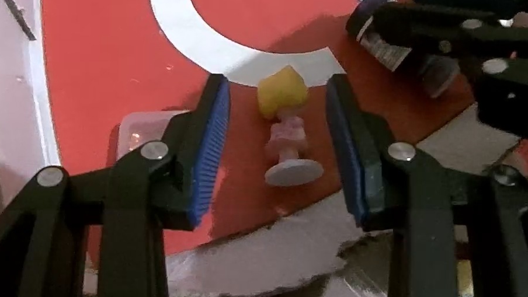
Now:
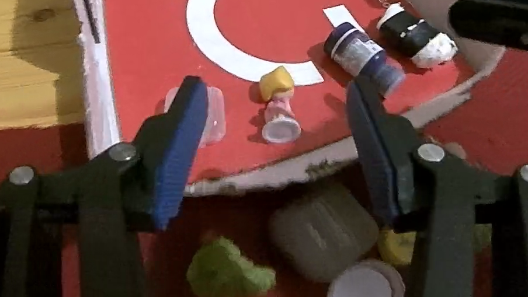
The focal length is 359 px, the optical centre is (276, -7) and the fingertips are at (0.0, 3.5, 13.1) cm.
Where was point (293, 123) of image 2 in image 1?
[313, 166]
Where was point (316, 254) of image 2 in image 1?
out of view
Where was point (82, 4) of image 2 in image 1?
out of view
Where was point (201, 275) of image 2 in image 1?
out of view
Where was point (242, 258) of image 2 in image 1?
out of view
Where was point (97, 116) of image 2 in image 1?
[20, 155]
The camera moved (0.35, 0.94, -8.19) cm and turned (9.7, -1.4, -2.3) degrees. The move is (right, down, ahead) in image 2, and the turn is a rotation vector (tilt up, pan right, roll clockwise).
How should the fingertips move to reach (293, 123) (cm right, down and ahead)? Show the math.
Match in image 1: (313, 166)
Lens distortion: large, but it mostly cancels out here
Corrected for the turn = (313, 166) rotated by (-9.7, 1.4, 2.3) degrees = (317, 251)
Shift in y = 251 − 123 = 128 px
Pixels from centre = 251 − (-7) = 258 px
Depth = (focal length × move down − pixels from centre × move ahead) ÷ shift = (359 × 0.94 − 258 × (-8.19)) ÷ 128 = (337.46 − (-2113.02)) ÷ 128 = 2450.48 ÷ 128 = 19.1 cm
Right of the camera ≈ 0.9 cm
Down from the camera ≈ 7.3 cm
From the fingertips = (right, down, depth) − fingertips = (0.9, 7.3, 19.1) − (0.0, 3.5, 13.1) = (0.9, 3.8, 6.0) cm
Would closing now pinch that exact spot? no
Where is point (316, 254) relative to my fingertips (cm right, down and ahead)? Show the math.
Match in image 1: out of view, so can't triangulate
Depth by eye ≈ 14.2 cm
Right of the camera ≈ 2.0 cm
Down from the camera ≈ 12.9 cm
From the fingertips = (right, down, depth) − fingertips = (2.0, 12.9, 14.2) − (0.0, 3.5, 13.1) = (2.0, 9.4, 1.1) cm
Would closing now pinch that exact spot? no
